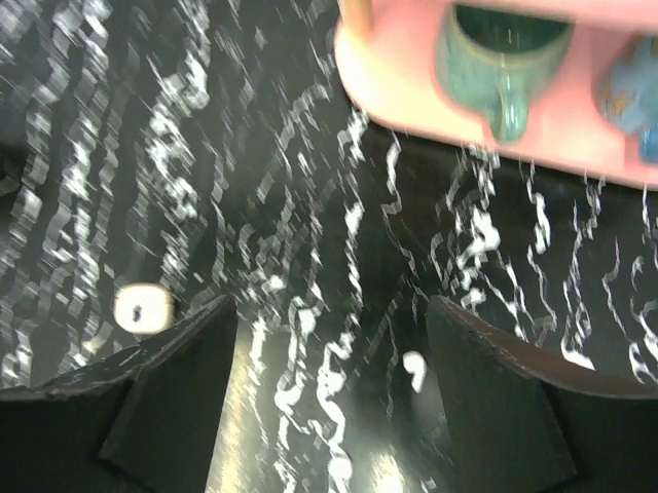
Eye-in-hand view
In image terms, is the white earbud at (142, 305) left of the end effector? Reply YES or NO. YES.
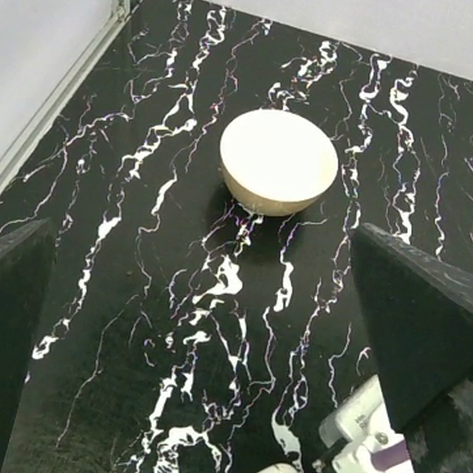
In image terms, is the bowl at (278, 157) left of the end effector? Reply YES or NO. NO.
